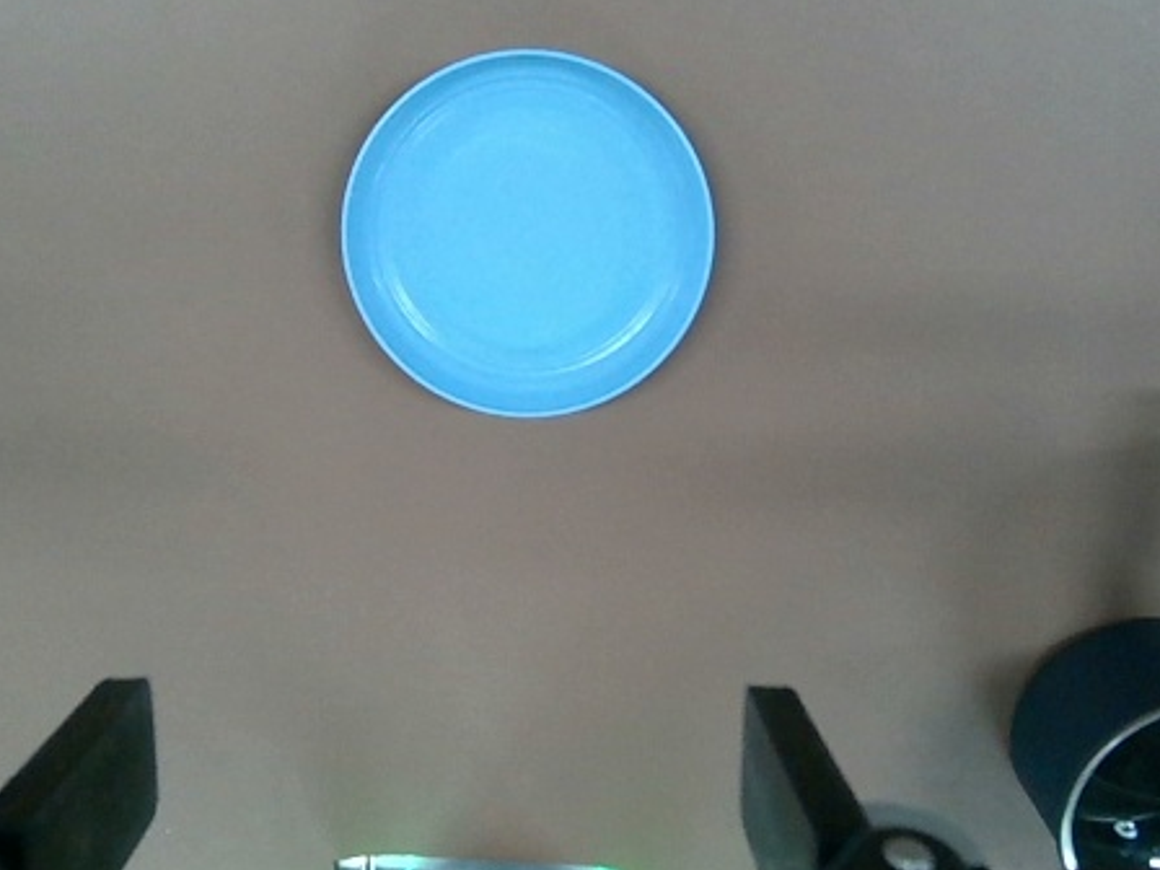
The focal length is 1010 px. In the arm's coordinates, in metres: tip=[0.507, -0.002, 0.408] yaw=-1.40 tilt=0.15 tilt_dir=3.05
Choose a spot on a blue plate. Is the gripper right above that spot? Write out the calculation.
Blue plate: pixel (526, 236)
Where the gripper would land: (525, 263)
Gap right in the picture ≈ 0.001 m
Gap up in the picture ≈ 0.015 m
Picture right, in the arm's axes = (cos(yaw), sin(yaw)) = (cos(-1.40), sin(-1.40)) = (0.170, -0.985)
Picture up, in the arm's axes = (-sin(yaw), cos(yaw)) = (0.985, 0.170)
Move = gap right × picture right + gap up × picture up = 0.001 × (0.170, -0.985) + 0.015 × (0.985, 0.170) = (0.015, 0.002) m
New position = tip + move = (0.507, -0.002) + (0.015, 0.002) = (0.522, 0.000) m
Distance to move = √(0.015² + 0.002²) = 0.015 m
Lined up (within 0.02 m)? 0.015 < 0.02, so yes
